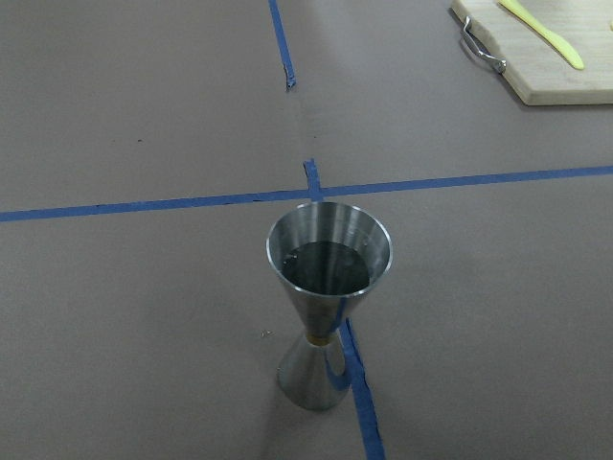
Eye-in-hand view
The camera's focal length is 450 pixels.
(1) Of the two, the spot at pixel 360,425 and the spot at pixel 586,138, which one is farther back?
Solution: The more distant is the spot at pixel 586,138.
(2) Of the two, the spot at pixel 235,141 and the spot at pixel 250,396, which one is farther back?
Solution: The more distant is the spot at pixel 235,141.
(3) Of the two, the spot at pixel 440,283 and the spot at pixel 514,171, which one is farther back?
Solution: The more distant is the spot at pixel 514,171.
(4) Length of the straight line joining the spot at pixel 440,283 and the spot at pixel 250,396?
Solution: I get 14.5 cm.
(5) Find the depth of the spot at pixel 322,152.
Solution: 38.8 cm.
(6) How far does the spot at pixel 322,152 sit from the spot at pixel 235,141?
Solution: ~7.8 cm
